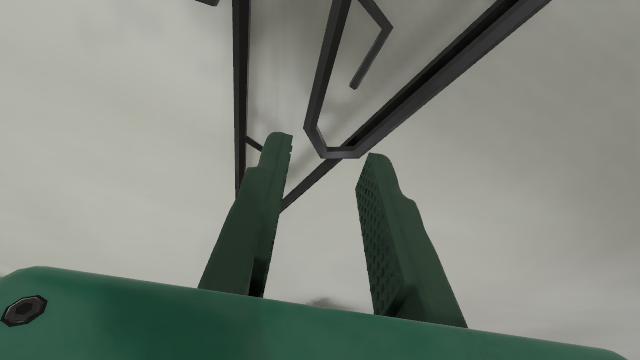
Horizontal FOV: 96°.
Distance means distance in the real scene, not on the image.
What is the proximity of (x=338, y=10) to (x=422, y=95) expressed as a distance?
0.217 feet

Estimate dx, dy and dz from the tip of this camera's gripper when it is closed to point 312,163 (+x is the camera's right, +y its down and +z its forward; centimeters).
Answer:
(-1.1, -0.3, 15.6)

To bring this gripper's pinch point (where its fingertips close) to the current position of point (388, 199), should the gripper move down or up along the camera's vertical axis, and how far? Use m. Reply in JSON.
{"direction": "down", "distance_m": 0.022}

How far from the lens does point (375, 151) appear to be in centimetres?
28.0

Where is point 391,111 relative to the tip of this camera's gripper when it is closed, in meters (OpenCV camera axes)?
(0.044, -0.030, 0.044)

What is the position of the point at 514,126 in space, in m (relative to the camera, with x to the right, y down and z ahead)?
(0.165, -0.045, 0.245)

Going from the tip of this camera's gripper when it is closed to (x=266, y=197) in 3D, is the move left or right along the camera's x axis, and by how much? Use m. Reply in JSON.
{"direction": "left", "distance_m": 0.019}

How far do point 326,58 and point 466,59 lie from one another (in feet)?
0.232

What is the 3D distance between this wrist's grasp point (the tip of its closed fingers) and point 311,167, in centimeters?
16.1

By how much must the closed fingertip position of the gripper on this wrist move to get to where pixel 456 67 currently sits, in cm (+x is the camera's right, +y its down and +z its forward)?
(6.8, -4.3, 0.4)

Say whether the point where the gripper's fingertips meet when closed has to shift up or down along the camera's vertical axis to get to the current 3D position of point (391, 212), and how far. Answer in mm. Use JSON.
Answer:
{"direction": "down", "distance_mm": 26}

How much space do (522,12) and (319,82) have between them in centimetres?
9.8

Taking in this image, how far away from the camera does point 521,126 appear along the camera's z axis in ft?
0.801

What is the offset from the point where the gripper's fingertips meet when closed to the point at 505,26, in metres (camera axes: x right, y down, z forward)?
(0.082, -0.056, -0.013)

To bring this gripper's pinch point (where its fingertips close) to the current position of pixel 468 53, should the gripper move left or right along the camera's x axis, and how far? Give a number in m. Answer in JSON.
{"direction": "right", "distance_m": 0.071}

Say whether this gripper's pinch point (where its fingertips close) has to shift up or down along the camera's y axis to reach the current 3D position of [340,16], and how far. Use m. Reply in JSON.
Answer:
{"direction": "up", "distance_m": 0.061}

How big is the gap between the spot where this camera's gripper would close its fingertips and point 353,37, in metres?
0.101

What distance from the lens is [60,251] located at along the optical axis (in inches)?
21.75

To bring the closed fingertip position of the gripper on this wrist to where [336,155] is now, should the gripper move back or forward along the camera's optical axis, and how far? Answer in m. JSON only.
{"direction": "forward", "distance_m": 0.061}

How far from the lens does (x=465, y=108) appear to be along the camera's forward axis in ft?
0.770
